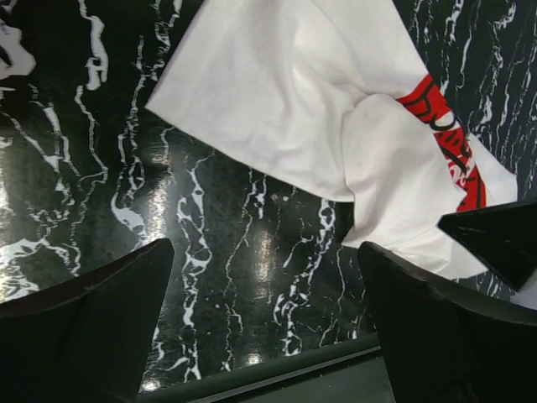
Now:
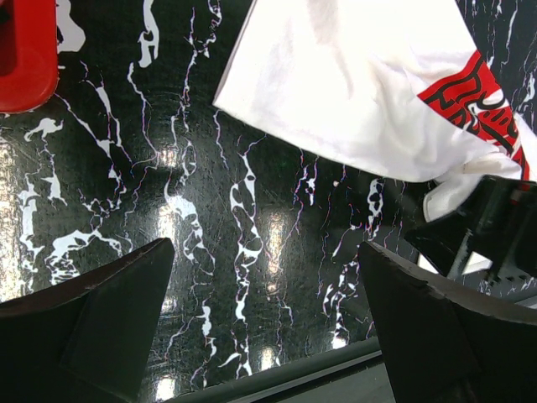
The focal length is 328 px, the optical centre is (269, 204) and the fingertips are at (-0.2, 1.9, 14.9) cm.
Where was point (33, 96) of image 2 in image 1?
out of view
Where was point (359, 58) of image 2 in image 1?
[300, 77]
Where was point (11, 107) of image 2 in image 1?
out of view
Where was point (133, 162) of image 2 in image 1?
[81, 176]
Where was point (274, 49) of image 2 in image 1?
[212, 64]
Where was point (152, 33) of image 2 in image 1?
[100, 59]
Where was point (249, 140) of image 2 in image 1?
[197, 157]
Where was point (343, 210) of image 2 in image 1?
[294, 223]
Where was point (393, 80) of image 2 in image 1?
[337, 99]
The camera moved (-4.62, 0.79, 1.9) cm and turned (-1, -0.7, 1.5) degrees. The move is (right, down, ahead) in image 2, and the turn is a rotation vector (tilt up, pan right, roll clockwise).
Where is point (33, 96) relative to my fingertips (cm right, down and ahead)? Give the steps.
In image 1: out of view, so can't triangulate
Depth by eye ≈ 13.7 cm
Right of the camera ≈ -10.0 cm
Down from the camera ≈ -4.6 cm
Offset = (right, down, depth) - fingertips = (-10.0, -4.6, 13.7) - (-0.2, 1.9, 14.9) = (-9.8, -6.5, -1.2) cm
If I closed now, would that point be between the fingertips? no
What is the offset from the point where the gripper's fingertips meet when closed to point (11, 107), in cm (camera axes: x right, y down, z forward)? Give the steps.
In image 1: out of view, so can't triangulate
Depth by eye ≈ 13.5 cm
Right of the camera ≈ -10.8 cm
Down from the camera ≈ -4.1 cm
Offset = (right, down, depth) - fingertips = (-10.8, -4.1, 13.5) - (-0.2, 1.9, 14.9) = (-10.6, -6.0, -1.4) cm
If I closed now, would that point be between the fingertips? no
